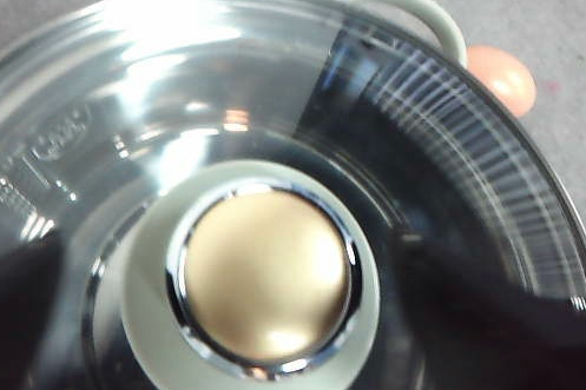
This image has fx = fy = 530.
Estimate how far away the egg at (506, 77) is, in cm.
32.6
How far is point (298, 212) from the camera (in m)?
0.13
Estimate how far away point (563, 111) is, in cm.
36.4
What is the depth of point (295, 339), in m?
0.12
